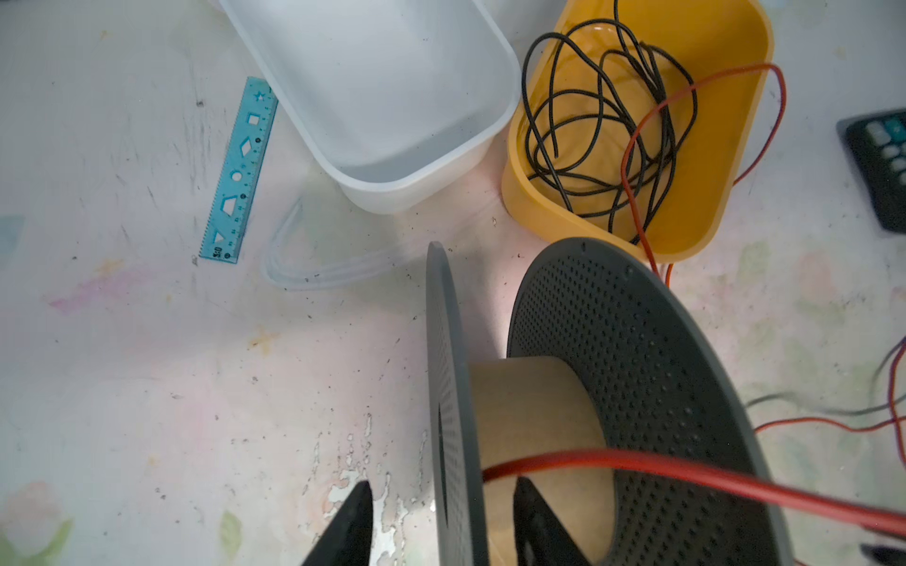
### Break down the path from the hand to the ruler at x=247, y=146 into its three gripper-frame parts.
Move 166 mm left, 82 mm up and 249 mm forward.

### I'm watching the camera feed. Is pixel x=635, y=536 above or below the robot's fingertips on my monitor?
In the picture, pixel x=635, y=536 is below the robot's fingertips.

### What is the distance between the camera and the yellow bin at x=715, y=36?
Roughly 285 mm.

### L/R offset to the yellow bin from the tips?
It's 250 mm right.

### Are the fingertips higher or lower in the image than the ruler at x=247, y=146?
The fingertips are lower in the image.

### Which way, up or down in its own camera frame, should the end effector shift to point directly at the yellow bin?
Direction: up.

